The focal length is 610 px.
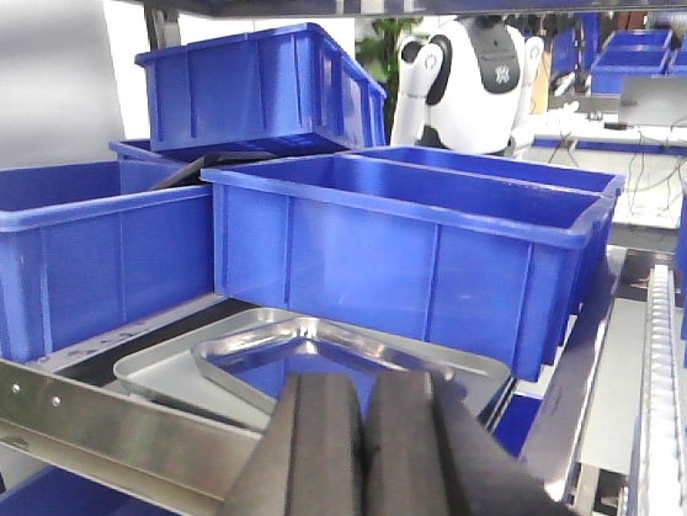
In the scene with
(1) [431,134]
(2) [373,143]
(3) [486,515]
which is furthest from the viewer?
(1) [431,134]

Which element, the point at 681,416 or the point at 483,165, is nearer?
the point at 681,416

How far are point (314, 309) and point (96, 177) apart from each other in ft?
1.572

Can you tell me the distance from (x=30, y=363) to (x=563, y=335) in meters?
0.566

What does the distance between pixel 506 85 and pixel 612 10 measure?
2.768ft

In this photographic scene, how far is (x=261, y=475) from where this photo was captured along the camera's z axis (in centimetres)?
9.1

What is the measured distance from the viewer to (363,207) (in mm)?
690

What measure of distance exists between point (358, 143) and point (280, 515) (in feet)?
3.682

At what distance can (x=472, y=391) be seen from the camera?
607mm

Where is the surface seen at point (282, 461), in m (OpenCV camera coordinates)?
(-0.009, 0.031, 0.094)

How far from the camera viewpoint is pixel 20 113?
104.8cm

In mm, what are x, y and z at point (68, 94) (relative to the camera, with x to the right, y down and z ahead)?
(-494, -295, 1105)

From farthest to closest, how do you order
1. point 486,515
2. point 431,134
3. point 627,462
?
point 431,134 → point 627,462 → point 486,515

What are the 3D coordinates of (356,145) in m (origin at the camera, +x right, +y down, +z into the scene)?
(0.025, -0.213, 1.149)

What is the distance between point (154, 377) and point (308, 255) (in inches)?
9.50

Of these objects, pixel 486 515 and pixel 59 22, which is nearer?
pixel 486 515

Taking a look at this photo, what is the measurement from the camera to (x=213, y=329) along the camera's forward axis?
28.60 inches

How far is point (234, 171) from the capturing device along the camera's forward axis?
0.830 meters

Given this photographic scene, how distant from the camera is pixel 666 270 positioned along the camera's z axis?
0.956 meters

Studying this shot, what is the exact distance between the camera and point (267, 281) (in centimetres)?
80.0

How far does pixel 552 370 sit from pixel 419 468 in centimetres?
62.9

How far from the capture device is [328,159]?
1.049m

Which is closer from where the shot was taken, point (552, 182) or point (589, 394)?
point (589, 394)
